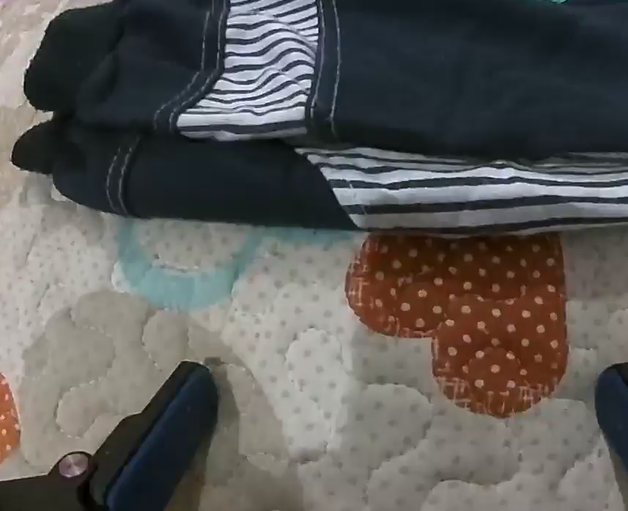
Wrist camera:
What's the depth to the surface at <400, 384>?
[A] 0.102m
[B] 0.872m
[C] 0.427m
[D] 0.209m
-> A
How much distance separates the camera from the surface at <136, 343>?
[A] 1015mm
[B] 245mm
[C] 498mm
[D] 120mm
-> D
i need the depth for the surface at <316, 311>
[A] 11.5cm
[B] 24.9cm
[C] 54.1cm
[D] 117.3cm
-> A
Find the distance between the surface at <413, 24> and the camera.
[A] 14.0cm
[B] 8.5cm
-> A
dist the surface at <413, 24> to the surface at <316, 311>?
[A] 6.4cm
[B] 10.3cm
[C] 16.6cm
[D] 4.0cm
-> B
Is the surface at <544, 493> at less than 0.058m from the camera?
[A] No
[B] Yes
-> A
